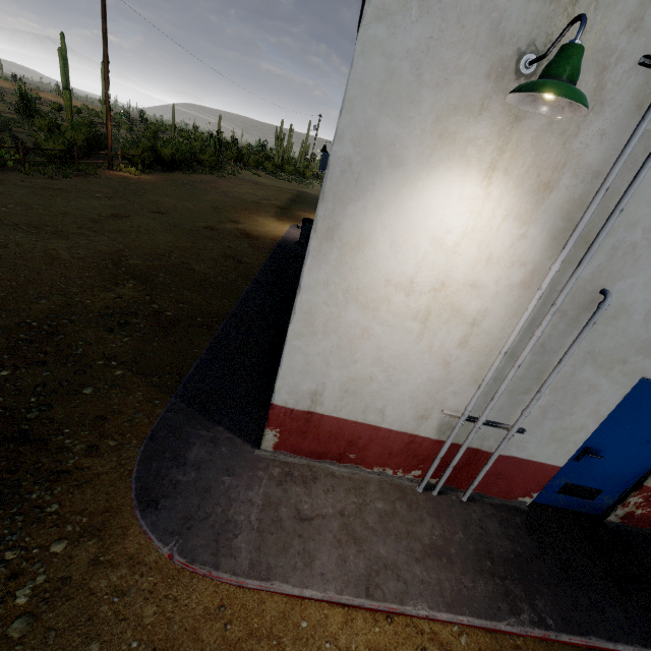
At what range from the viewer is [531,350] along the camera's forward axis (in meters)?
3.25

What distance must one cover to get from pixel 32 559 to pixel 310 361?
2.77 m

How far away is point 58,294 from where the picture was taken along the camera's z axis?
227 inches

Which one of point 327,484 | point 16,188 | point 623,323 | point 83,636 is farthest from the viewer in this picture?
point 16,188

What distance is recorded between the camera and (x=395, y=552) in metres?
3.35

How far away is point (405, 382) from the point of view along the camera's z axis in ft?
11.4

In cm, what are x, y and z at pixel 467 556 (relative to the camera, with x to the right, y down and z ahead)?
(153, 250, 351)

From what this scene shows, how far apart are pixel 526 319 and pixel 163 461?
397cm

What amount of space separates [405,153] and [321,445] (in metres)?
3.20

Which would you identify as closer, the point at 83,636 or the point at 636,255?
the point at 83,636

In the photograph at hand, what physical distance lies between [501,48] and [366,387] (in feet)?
9.68

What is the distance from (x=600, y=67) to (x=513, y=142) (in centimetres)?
65

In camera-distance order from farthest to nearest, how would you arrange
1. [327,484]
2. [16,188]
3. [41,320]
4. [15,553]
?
[16,188] → [41,320] → [327,484] → [15,553]

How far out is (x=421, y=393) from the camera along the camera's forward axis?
139 inches

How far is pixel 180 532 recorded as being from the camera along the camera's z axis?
9.88ft

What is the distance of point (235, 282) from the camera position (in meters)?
8.22

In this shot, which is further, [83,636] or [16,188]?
[16,188]

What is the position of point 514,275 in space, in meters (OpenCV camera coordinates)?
(1.68, -0.45, 2.90)

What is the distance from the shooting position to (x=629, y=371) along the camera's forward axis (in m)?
3.32

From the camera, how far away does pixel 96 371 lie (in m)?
4.48

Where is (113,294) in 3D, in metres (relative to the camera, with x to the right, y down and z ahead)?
(-4.07, -0.60, 6.25)

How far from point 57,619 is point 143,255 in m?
7.44

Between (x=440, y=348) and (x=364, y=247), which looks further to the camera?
(x=440, y=348)
